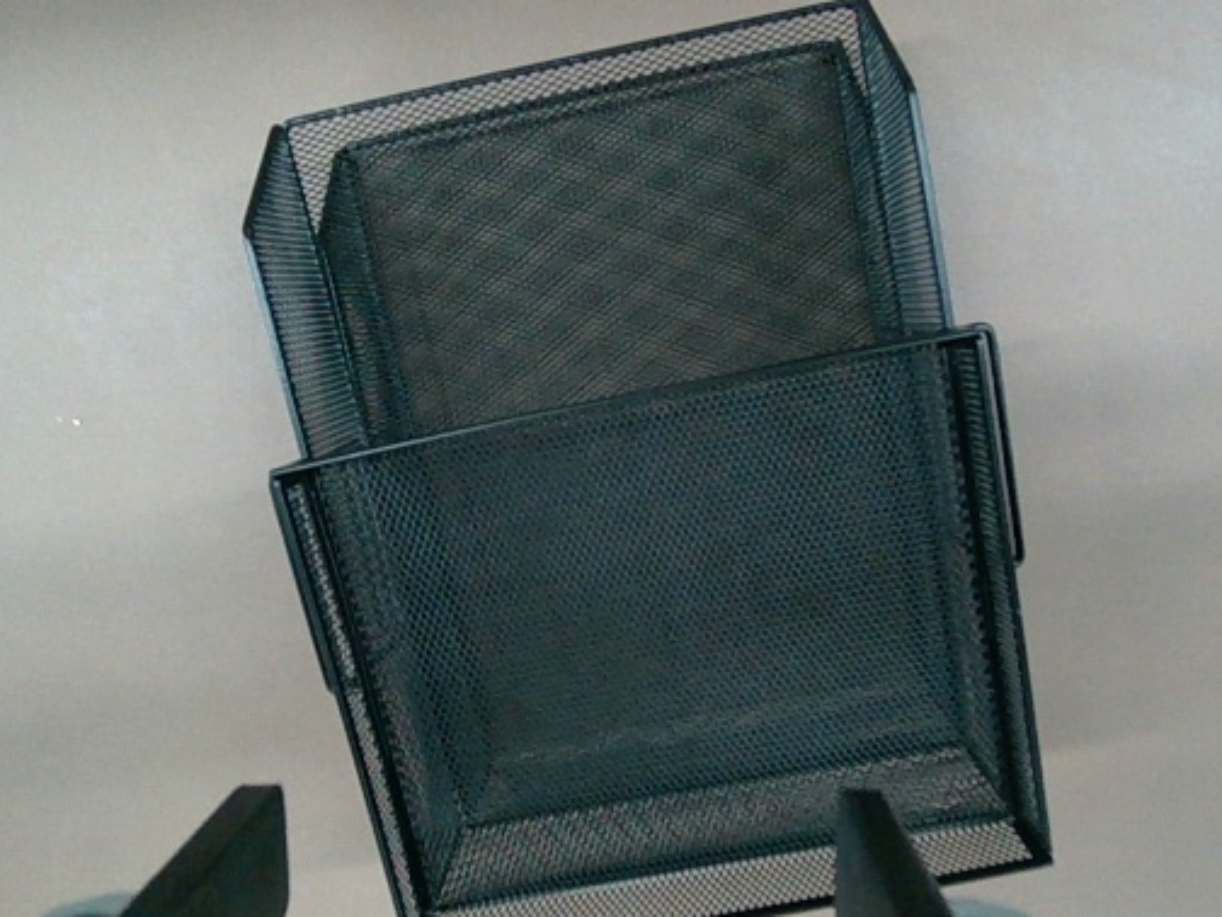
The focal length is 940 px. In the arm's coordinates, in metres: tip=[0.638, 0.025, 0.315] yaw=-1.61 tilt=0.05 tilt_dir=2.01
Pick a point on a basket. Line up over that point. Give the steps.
Basket: pixel (621, 627)
Spot straight below the gripper: (631, 503)
Error right in the image: about -0.005 m
Error up in the image: about -0.064 m
Image right, in the arm's axes = (cos(yaw), sin(yaw)) = (cos(-1.61), sin(-1.61)) = (-0.039, -0.999)
Image up, in the arm's axes = (-sin(yaw), cos(yaw)) = (0.999, -0.039)
Move = error right * image right + error up * image up = -0.005 * (-0.039, -0.999) + (-0.064) * (0.999, -0.039) = (-0.064, 0.007) m
Goal = tip + move = (0.638, 0.025) + (-0.064, 0.007) = (0.574, 0.032) m
Distance to move = sqrt((-0.064)^2 + 0.007^2) = 0.064 m
Already lined up (within 0.02 m)? 0.064 >= 0.02, so no
